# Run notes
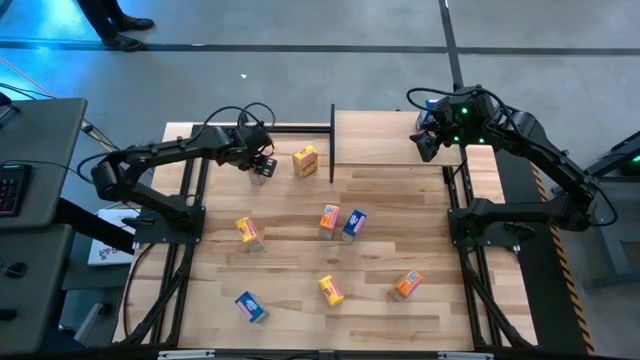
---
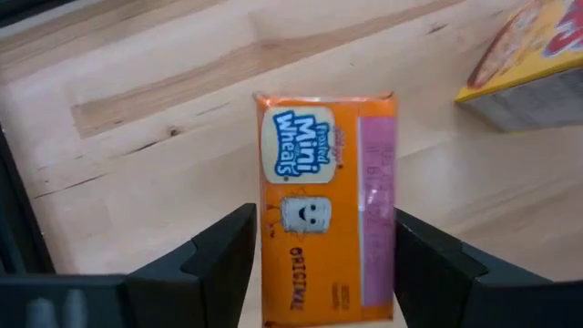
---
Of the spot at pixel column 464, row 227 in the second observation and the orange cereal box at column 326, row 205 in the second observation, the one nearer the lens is the orange cereal box at column 326, row 205 in the second observation.
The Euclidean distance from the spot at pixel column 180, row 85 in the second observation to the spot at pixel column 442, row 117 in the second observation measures 18.6 centimetres.
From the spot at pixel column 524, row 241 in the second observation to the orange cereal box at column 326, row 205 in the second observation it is 20.2 centimetres.
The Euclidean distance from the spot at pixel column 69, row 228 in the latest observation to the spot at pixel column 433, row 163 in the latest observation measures 26.5 centimetres.
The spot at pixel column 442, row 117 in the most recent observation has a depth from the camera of 20.6 centimetres.
